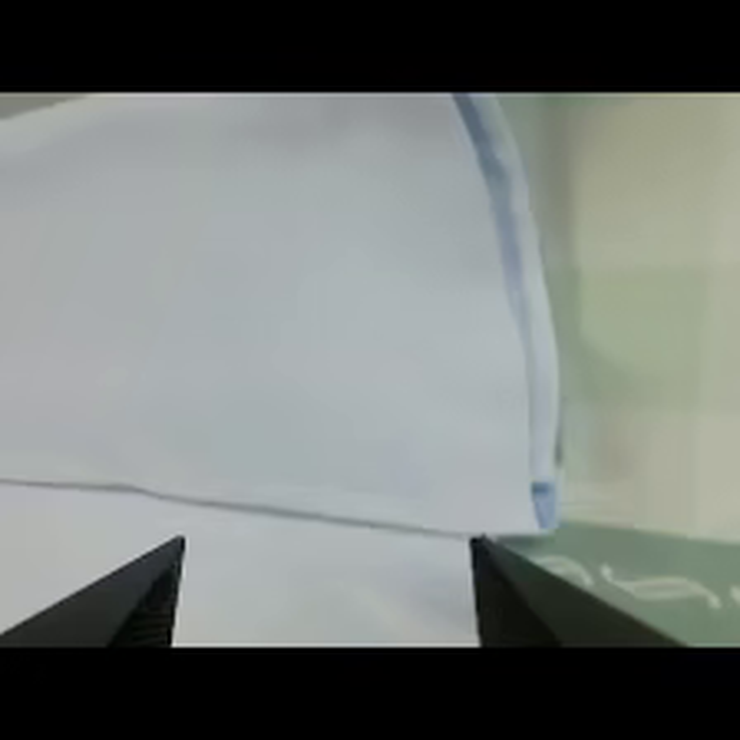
Question: Give the depth of the spot at column 606, row 550 relative to the camera.
Answer: 0.228 metres

Question: Guess how far the spot at column 655, row 579 is from the lens.
Answer: 0.225 metres

Question: I want to know how far the spot at column 160, row 232 is from the spot at column 682, row 315.
Answer: 0.169 metres

